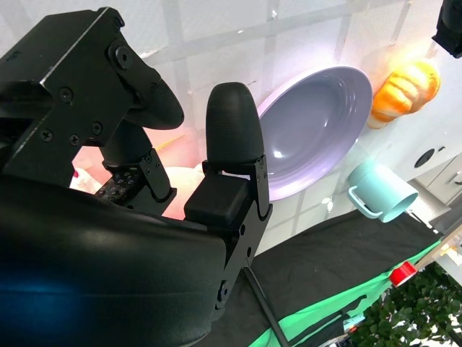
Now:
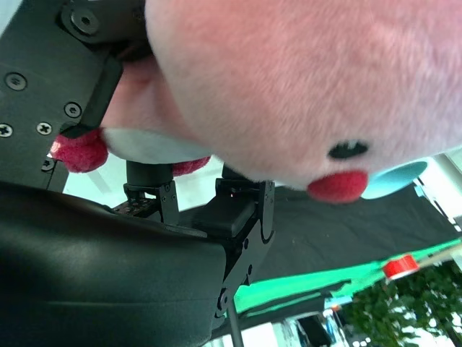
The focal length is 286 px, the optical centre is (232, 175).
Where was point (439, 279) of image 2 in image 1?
[427, 284]
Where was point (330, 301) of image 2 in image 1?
[346, 323]
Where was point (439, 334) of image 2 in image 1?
[443, 340]
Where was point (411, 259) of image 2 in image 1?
[409, 265]
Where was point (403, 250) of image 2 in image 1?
[401, 258]
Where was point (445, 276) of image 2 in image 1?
[432, 280]
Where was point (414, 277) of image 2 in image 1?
[406, 288]
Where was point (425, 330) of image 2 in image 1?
[431, 339]
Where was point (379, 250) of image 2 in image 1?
[383, 262]
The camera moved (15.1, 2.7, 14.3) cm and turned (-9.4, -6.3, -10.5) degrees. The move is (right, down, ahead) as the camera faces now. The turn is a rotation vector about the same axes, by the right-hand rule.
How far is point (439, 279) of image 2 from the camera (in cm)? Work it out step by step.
Match in image 1: (427, 284)
Lens distortion: small
With the camera's turn undone = (427, 284) rotated by (9.4, 6.3, 10.5) degrees = (443, 276)
Disparity in x = 443 - 439 = 4 px, too small to triangulate
Depth ≈ 330.7 cm
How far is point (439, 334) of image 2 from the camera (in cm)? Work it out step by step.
Match in image 1: (443, 340)
Lens distortion: small
With the camera's turn undone = (443, 340) rotated by (9.4, 6.3, 10.5) degrees = (443, 330)
Disparity in x = 443 - 439 = 4 px, too small to triangulate
Depth ≈ 324.8 cm
